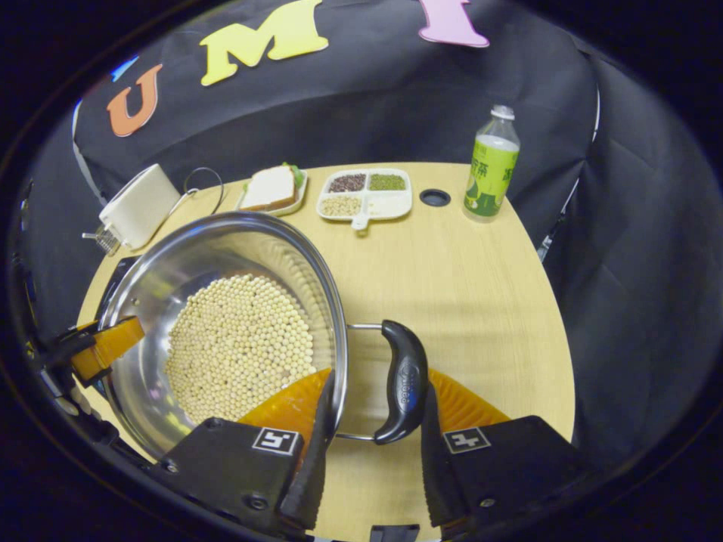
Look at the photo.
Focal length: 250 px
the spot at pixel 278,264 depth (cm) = 20.4
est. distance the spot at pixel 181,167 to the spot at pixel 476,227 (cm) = 86.0
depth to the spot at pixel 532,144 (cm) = 46.8
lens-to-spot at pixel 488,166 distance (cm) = 26.8
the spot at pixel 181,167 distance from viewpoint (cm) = 56.5
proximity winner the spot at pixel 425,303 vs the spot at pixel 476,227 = spot at pixel 425,303
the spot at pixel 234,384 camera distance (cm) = 17.5
